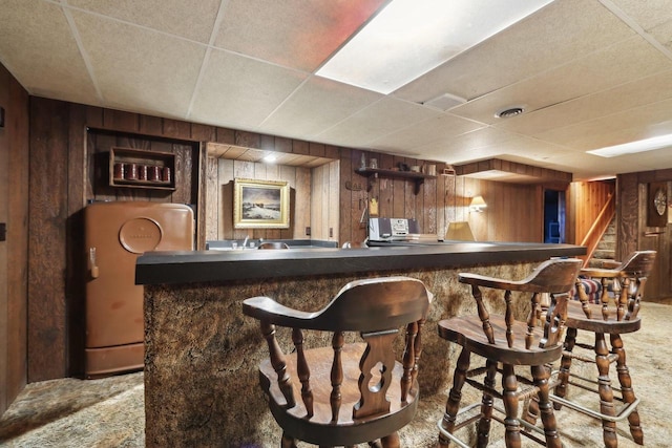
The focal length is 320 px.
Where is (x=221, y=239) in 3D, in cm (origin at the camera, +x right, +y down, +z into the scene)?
(-151, 21, 421)

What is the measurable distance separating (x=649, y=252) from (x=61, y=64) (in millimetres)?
3689

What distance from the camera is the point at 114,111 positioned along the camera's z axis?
2928 mm

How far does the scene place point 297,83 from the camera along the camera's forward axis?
94.3 inches

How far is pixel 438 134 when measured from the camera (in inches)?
144

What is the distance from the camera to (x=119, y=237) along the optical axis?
2.67 m

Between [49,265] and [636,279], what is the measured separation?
13.2 feet

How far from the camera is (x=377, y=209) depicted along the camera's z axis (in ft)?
15.0

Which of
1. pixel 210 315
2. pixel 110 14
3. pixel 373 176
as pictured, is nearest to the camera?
pixel 210 315

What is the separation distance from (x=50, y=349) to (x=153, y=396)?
2.37 meters

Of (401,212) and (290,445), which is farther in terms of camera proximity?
(401,212)

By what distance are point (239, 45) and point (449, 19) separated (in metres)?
1.17

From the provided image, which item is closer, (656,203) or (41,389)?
(41,389)

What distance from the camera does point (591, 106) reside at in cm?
274

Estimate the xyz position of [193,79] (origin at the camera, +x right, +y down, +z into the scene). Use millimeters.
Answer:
(-1033, -1052, 2334)

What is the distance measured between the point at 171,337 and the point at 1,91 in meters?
2.26

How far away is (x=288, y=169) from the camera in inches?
186

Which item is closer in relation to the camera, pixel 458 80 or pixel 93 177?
pixel 458 80

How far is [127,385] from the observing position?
2455 millimetres

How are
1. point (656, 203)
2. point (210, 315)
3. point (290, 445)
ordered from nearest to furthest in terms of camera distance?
1. point (290, 445)
2. point (210, 315)
3. point (656, 203)

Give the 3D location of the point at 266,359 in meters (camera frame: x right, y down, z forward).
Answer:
(-0.25, 0.48, 1.15)

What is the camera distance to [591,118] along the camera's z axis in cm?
302

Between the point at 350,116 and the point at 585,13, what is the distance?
1.86 metres
